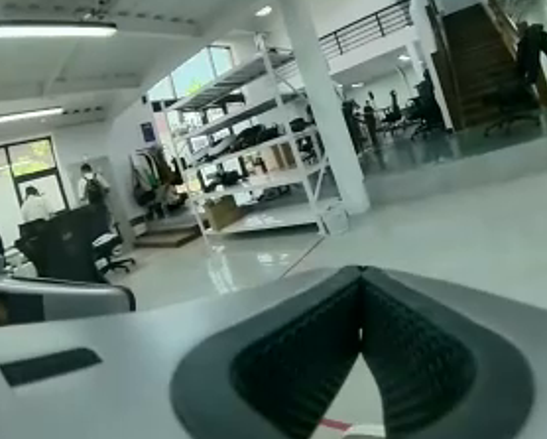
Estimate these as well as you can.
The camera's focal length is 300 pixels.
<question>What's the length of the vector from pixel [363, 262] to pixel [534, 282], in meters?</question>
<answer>I'd say 1.13 m.</answer>
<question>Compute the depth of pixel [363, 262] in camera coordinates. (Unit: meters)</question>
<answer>The depth is 2.04 m.</answer>
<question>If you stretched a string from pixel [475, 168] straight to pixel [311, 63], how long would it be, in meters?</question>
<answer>~1.96 m</answer>
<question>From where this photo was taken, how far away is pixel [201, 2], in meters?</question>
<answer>3.01 m.</answer>
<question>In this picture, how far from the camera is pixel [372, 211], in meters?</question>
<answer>Roughly 2.94 m.</answer>
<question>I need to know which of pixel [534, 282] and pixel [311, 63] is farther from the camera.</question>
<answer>Looks like pixel [311, 63].</answer>
